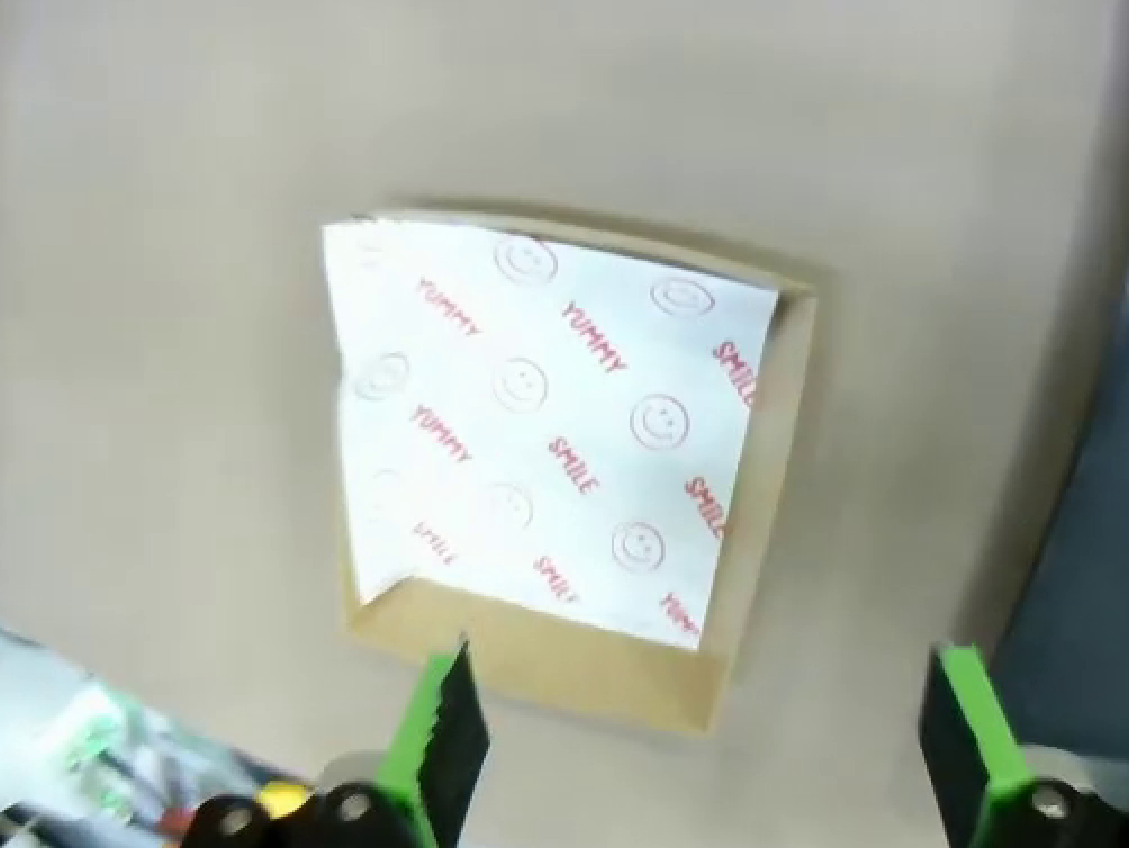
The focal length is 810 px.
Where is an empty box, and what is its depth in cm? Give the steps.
Location: (558, 426)
Edges: (336, 415), (777, 502)
Apparent size = sqrt((777 - 336)^2 + (502 - 415)^2) = 449 px
Actual size: about 13.7 cm
Depth = focal length * actual size / apparent size = 810 * 13.7 / 449 = 24.7 cm
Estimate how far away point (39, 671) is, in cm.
49.5
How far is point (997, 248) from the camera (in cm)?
21.5
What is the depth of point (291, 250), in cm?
24.7
